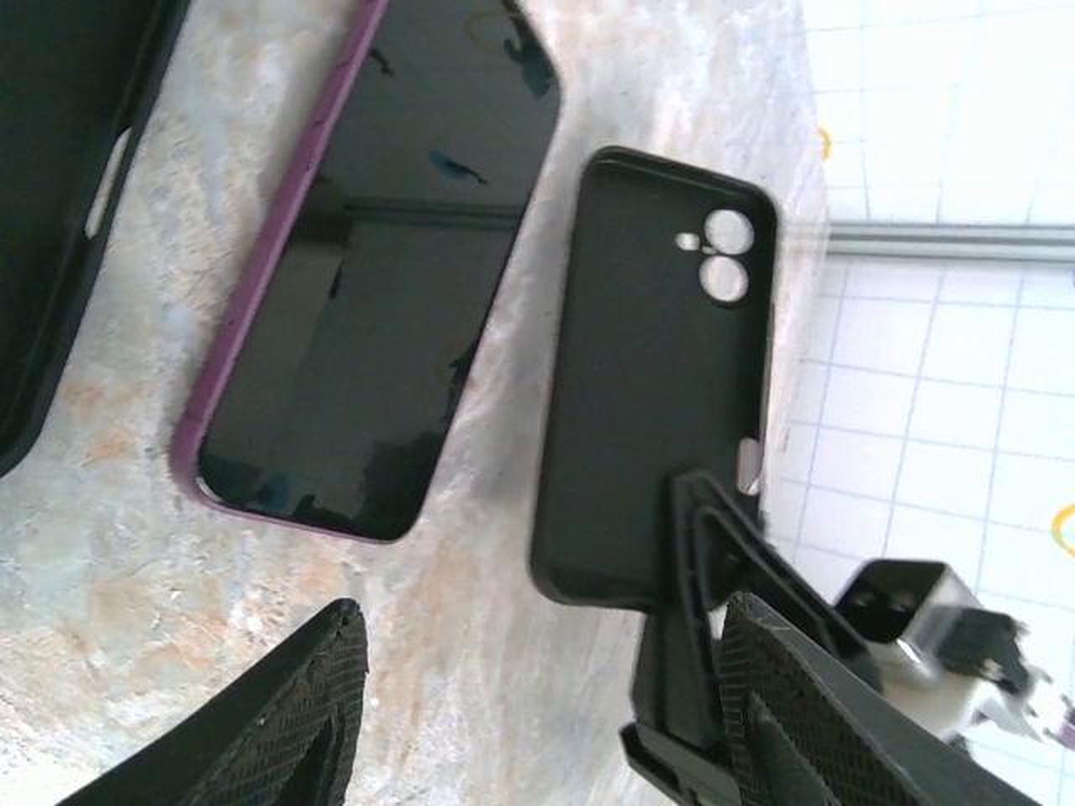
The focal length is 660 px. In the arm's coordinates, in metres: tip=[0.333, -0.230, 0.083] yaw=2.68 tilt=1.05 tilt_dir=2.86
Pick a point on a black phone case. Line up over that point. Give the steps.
Black phone case: at (655, 387)
Going straight down, the gripper lands at: (236, 518)
Offset right in the image ≈ 0.130 m
Offset up in the image ≈ -0.003 m
Image right, in the arm's axes = (cos(yaw), sin(yaw)) = (cos(2.68), sin(2.68)) = (-0.895, 0.445)
Image up, in the arm's axes = (-sin(yaw), cos(yaw)) = (-0.445, -0.895)
Move = offset right · image right + offset up · image up = 0.130 · (-0.895, 0.445) + (-0.003) · (-0.445, -0.895) = (-0.115, 0.061) m
New position = tip + move = (0.333, -0.230) + (-0.115, 0.061) = (0.218, -0.169) m
Distance to move = √((-0.115)² + 0.061²) = 0.130 m
Lined up already (within 0.02 m)? 0.130 ≥ 0.02, so no
